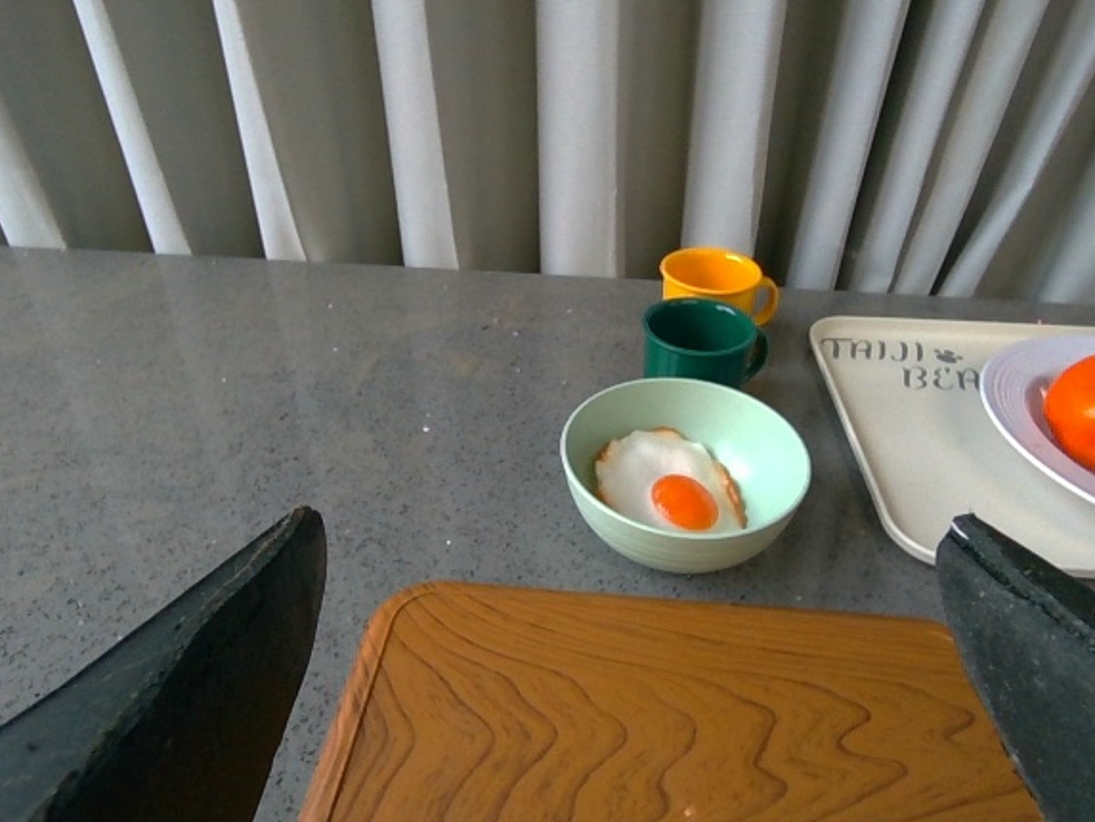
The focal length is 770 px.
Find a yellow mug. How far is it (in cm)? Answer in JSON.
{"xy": [704, 272], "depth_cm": 61.4}
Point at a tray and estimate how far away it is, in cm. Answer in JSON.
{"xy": [933, 457], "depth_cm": 48.7}
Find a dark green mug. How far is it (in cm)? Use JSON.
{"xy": [700, 335], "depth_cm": 53.0}
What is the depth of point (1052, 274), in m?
0.687
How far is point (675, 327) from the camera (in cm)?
52.8
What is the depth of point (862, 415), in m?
0.528
